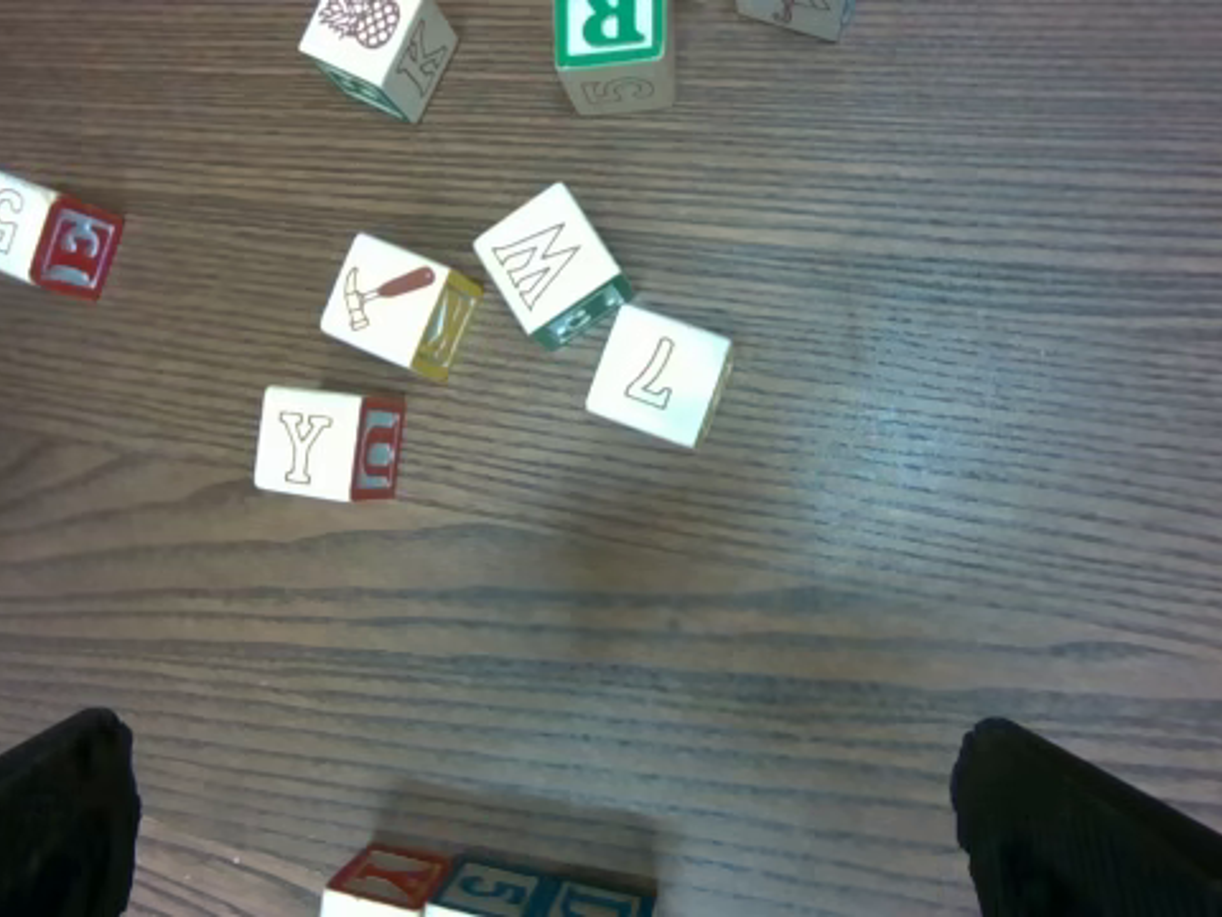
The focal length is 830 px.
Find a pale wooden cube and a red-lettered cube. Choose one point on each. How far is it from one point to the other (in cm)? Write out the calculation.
Pale wooden cube: pixel (380, 42), depth ≈ 23.2 cm
Red-lettered cube: pixel (393, 880), depth ≈ 23.5 cm
Gap in the image plane ≈ 23.8 cm
Depth gap = 23.5 - 23.2 = 0.3 cm
Straight-line distance = sqrt(gap in the image plane^2 + depth gap^2) = sqrt(23.8^2 + 0.3^2) = 23.8 cm
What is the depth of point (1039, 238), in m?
0.220
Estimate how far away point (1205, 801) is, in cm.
20.7
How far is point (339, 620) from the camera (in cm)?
26.1
